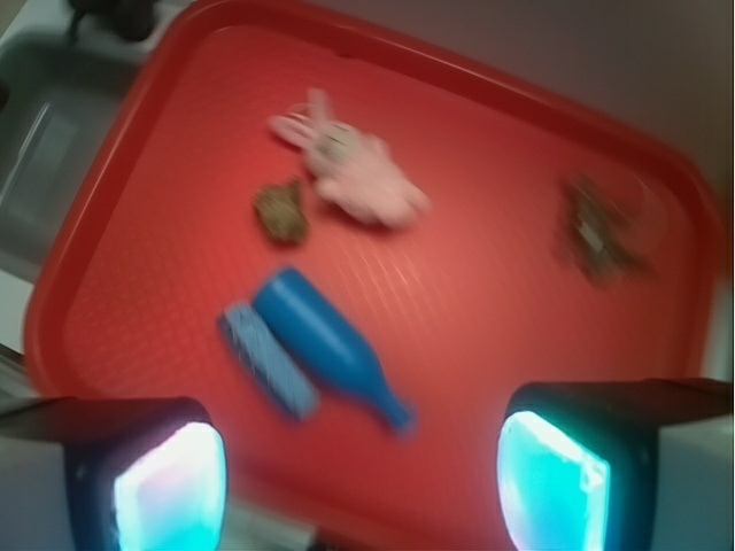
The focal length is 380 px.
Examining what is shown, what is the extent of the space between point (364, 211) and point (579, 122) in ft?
0.548

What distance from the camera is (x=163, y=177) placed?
0.239 m

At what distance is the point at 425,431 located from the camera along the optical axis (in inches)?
8.67

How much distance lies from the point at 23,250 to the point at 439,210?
283 millimetres

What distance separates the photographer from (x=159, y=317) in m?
0.225

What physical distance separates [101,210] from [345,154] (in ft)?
0.505

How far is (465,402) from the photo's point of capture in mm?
224

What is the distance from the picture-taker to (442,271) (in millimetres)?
236

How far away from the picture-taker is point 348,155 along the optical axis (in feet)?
0.709

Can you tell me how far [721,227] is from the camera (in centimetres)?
24.0

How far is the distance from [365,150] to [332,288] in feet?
0.273

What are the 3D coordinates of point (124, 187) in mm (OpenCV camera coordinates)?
(-144, -60, 236)

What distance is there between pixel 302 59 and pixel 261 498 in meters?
0.278

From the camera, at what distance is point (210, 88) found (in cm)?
24.9

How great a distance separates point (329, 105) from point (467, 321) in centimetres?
16.8

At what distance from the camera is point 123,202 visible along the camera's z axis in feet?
0.772

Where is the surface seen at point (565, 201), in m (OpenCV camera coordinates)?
(0.145, -0.053, 0.248)

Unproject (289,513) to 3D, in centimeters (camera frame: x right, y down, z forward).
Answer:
(-3.2, 12.7, 20.0)
